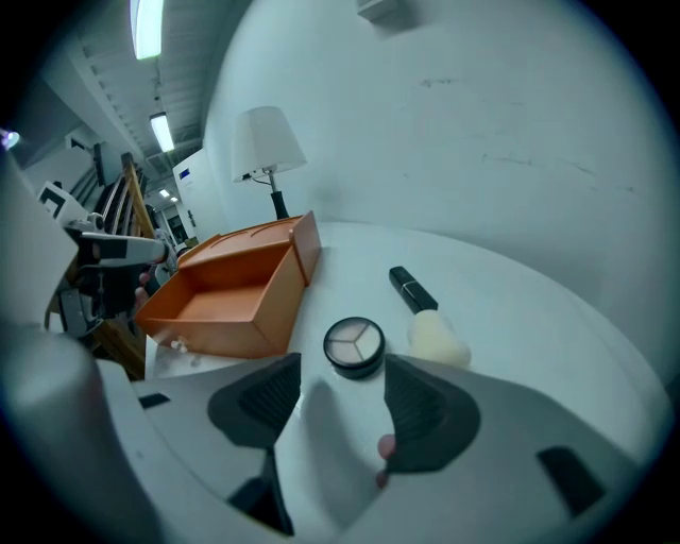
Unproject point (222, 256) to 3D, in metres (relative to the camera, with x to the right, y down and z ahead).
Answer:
(-0.177, -0.026, 0.206)

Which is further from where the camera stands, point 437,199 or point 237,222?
point 237,222

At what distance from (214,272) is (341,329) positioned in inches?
9.25

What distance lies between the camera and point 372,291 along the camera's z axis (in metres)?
0.193

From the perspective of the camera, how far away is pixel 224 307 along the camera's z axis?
20.4 centimetres

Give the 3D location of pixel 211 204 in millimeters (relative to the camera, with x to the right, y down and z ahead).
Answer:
(-2123, -1137, 2085)

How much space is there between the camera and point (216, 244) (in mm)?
284

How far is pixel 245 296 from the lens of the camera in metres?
0.217

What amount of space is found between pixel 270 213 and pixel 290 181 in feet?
1.171

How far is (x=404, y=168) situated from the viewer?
302 millimetres

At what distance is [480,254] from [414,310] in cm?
19.1

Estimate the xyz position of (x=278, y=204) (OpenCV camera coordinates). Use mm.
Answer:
(-191, -211, 448)

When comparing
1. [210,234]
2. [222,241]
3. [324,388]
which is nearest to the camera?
[324,388]

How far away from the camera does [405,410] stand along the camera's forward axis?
6.4cm

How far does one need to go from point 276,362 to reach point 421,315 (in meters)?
0.109

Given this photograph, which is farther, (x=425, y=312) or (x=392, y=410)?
(x=425, y=312)

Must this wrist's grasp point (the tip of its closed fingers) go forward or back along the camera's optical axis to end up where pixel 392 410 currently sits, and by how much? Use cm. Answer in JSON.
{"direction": "back", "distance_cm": 3.1}

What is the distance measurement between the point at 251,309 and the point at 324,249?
0.628 feet

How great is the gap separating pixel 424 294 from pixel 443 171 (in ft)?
0.892

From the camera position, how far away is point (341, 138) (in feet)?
1.188

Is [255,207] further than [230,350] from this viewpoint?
Yes

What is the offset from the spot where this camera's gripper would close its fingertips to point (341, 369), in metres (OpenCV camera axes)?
(0.007, 0.017, 0.001)

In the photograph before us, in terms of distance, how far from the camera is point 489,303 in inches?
5.49

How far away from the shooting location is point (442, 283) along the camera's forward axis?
18.3cm

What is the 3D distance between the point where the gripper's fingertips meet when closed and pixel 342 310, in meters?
0.069

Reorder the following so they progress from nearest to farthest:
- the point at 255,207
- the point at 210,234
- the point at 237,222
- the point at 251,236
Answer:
the point at 251,236
the point at 255,207
the point at 237,222
the point at 210,234

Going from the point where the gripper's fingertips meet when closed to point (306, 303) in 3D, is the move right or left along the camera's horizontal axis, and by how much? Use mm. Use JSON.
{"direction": "left", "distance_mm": 36}
